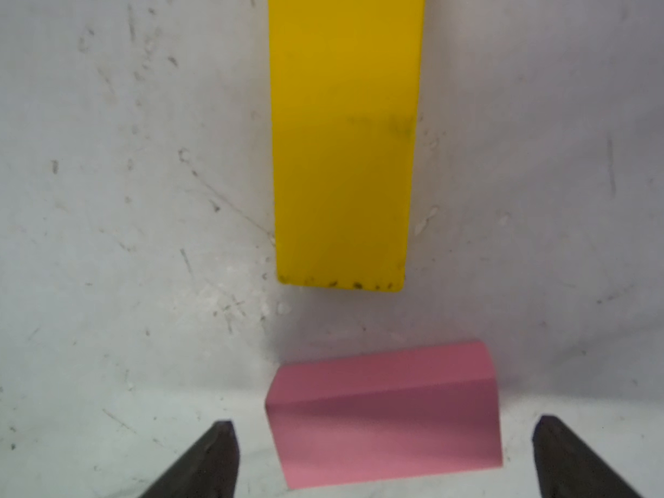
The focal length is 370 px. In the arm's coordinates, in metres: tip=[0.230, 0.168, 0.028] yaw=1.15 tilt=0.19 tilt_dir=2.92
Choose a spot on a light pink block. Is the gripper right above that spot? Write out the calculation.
Light pink block: pixel (401, 413)
Spot straight below the gripper: (384, 431)
Gap right in the picture ≈ 0.004 m
Gap up in the picture ≈ 0.005 m
Picture right, in the arm's axes = (cos(yaw), sin(yaw)) = (cos(1.15), sin(1.15)) = (0.408, 0.913)
Picture up, in the arm's axes = (-sin(yaw), cos(yaw)) = (-0.913, 0.408)
Move = gap right · picture right + gap up · picture up = 0.004 · (0.408, 0.913) + 0.005 · (-0.913, 0.408) = (-0.003, 0.006) m
New position = tip + move = (0.230, 0.168) + (-0.003, 0.006) = (0.227, 0.174) m
Length of the move = √((-0.003)² + 0.006²) = 0.007 m
Lined up (within 0.02 m)? 0.007 < 0.02, so yes
